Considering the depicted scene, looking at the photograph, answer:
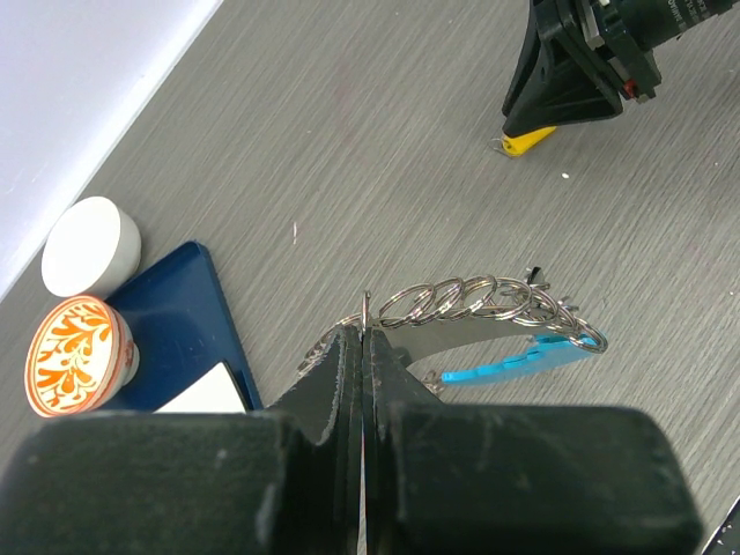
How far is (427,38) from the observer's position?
43.9 cm

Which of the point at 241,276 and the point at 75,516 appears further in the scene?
the point at 241,276

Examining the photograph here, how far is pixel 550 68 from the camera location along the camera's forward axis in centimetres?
26.0

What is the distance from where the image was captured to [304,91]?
480 mm

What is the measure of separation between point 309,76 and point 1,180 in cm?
39.4

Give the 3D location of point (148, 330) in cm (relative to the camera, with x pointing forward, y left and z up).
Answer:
(46.1, 22.7, -5.1)

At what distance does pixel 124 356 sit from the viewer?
405 mm

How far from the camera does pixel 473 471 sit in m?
0.03

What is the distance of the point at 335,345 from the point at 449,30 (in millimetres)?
412

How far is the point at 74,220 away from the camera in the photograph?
1.584 ft

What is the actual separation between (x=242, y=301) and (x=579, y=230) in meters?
0.30

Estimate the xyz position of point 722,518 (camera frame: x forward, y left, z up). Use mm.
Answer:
(255, -199, -135)

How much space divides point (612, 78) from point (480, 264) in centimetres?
15.0

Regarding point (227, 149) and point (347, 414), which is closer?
point (347, 414)

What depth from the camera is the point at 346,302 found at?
1.269 ft

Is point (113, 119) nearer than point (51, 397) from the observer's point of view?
No

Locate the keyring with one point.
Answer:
[486,303]

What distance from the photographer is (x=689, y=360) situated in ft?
0.93
